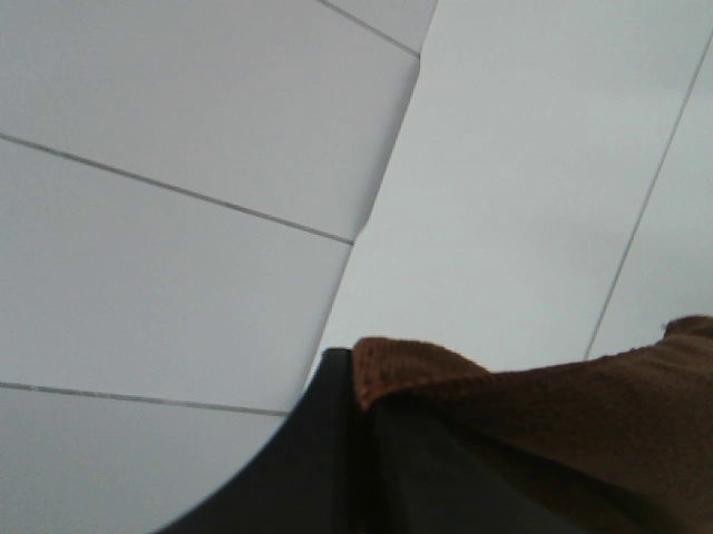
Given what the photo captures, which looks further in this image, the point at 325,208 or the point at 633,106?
the point at 325,208

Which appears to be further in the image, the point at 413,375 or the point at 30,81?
the point at 30,81

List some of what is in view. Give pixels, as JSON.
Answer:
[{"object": "towel", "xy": [535, 423]}]

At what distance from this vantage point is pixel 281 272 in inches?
39.93

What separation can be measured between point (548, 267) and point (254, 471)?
715mm

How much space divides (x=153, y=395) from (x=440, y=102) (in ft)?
2.364

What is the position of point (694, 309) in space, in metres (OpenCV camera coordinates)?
(0.350, 0.069, 0.571)

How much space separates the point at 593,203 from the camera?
696 mm

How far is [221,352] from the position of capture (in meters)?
0.992

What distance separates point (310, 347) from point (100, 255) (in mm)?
417

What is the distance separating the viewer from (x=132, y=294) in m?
0.900

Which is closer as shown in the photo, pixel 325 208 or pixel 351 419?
pixel 351 419

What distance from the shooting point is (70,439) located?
2.968ft

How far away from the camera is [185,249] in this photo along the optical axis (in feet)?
3.032

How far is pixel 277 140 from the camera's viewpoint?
0.957m

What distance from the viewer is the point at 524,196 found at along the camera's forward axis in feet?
2.604

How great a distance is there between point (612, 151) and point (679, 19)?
0.165 m

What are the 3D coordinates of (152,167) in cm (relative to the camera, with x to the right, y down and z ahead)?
(-31.8, -11.9, 87.0)
